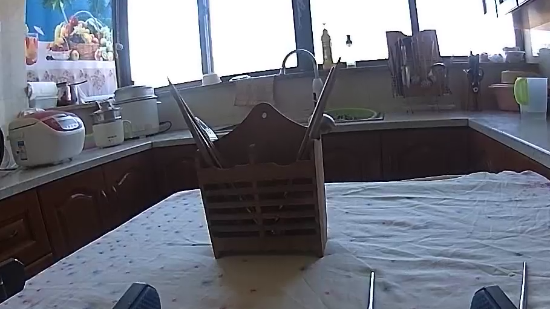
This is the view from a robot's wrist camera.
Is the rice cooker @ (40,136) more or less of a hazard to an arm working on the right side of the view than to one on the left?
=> less
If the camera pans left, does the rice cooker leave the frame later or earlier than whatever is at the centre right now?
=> later
